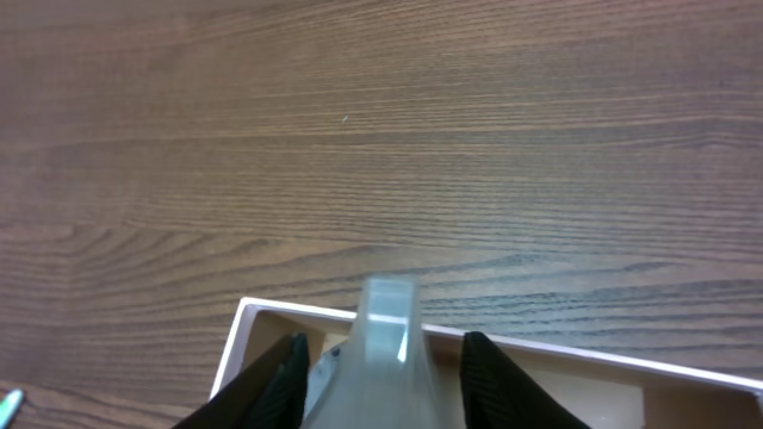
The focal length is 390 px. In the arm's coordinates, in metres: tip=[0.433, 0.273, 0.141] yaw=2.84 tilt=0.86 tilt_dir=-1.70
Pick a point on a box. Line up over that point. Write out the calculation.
Box: at (624, 392)
Where the gripper would land: (426, 371)
Error right in the image ≈ 0.105 m
Error up in the image ≈ -0.011 m
Image right, in the arm's axes = (cos(yaw), sin(yaw)) = (cos(2.84), sin(2.84)) = (-0.955, 0.297)
Image up, in the arm's axes = (-sin(yaw), cos(yaw)) = (-0.297, -0.955)
Move = error right * image right + error up * image up = 0.105 * (-0.955, 0.297) + (-0.011) * (-0.297, -0.955) = (-0.097, 0.042) m
Target = tip + move = (0.433, 0.273) + (-0.097, 0.042) = (0.336, 0.315) m
Distance to move = sqrt((-0.097)^2 + 0.042^2) = 0.106 m
Lined up to begin with (within 0.02 m)? 0.106 >= 0.02, so no
